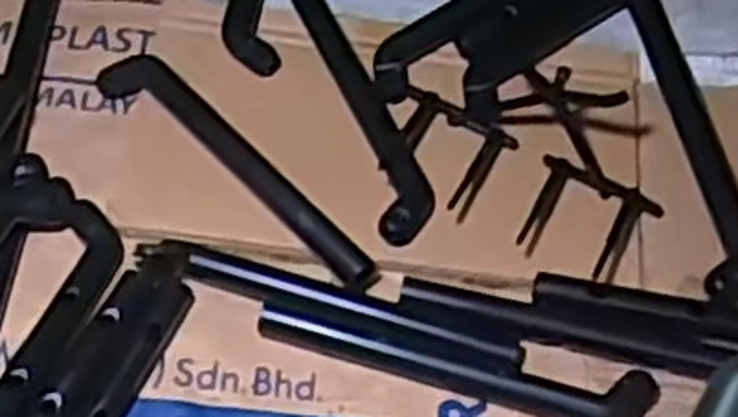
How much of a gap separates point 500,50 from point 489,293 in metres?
0.182

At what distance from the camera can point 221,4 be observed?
84.0 cm

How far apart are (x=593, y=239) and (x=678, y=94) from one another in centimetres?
13.6

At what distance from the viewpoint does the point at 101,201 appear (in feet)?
2.547

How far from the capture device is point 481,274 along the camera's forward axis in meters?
0.767

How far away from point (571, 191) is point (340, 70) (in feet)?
0.592

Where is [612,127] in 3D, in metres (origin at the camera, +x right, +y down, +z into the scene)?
(0.169, -0.056, 0.829)

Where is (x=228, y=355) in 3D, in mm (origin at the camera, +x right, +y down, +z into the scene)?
(-87, 91, 729)

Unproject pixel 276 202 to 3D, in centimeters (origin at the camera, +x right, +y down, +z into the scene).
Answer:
(-5.9, -0.4, 75.8)

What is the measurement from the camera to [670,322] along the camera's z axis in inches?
29.00

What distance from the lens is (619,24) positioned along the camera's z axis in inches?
34.53

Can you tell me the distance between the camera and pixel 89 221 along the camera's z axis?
761 millimetres

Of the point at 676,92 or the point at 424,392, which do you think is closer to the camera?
the point at 424,392

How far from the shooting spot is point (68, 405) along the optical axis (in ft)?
2.216

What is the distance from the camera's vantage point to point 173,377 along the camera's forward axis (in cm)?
71.5

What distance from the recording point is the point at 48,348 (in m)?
0.692

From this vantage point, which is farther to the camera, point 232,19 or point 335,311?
point 232,19

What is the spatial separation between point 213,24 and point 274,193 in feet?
0.474

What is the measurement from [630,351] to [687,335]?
0.117ft

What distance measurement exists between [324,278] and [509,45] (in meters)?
0.220

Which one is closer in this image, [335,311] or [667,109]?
[335,311]
